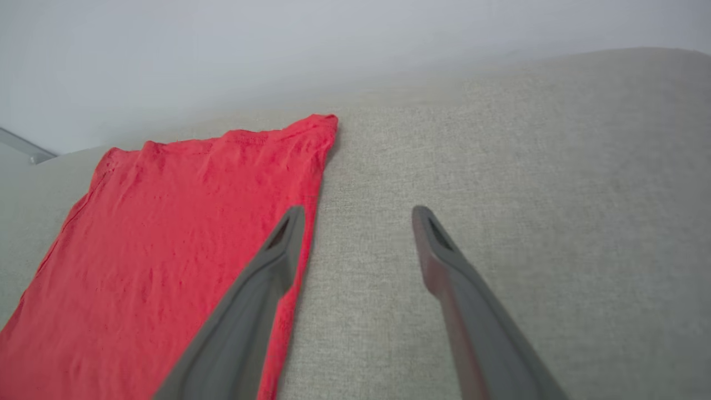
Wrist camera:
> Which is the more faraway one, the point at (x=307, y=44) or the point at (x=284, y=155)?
point at (x=307, y=44)
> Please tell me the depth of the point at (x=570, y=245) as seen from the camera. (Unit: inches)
7
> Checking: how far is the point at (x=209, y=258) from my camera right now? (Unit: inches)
9
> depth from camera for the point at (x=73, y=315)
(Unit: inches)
10
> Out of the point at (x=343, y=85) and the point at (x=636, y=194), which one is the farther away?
point at (x=343, y=85)
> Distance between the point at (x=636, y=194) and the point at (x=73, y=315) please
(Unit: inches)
19
